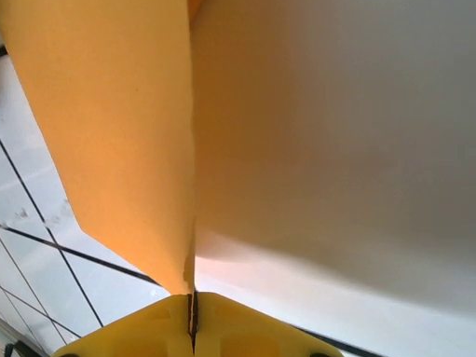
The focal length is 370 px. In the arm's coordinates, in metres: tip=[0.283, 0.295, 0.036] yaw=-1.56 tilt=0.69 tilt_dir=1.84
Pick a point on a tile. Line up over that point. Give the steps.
Tile: at (117, 295)
Going straight down, the gripper lands at: (242, 258)
Gap right in the picture ≈ -0.068 m
Gap up in the picture ≈ -0.073 m
Picture right, in the arm's axes = (cos(yaw), sin(yaw)) = (cos(-1.56), sin(-1.56)) = (0.011, -1.000)
Picture up, in the arm's axes = (-sin(yaw), cos(yaw)) = (1.000, 0.011)
Move = gap right * picture right + gap up * picture up = -0.068 * (0.011, -1.000) + (-0.073) * (1.000, 0.011) = (-0.074, 0.067) m
Target = tip + move = (0.283, 0.295) + (-0.074, 0.067) = (0.209, 0.362) m
Distance to move = sqrt((-0.074)^2 + 0.067^2) = 0.100 m
Already lined up (within 0.02 m)? 0.100 >= 0.02, so no
